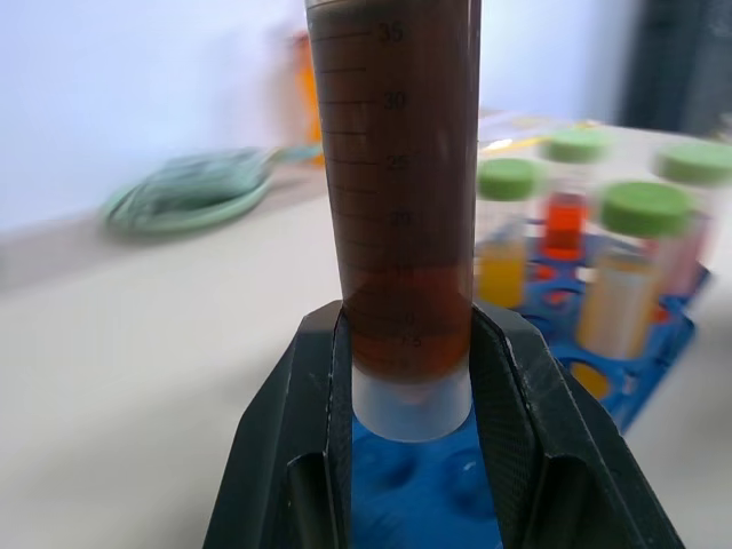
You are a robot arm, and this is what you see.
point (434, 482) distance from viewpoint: 6.1 inches
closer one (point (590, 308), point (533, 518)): point (533, 518)
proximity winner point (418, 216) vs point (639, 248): point (418, 216)
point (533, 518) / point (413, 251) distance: 1.7 inches
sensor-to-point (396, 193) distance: 2.9 inches
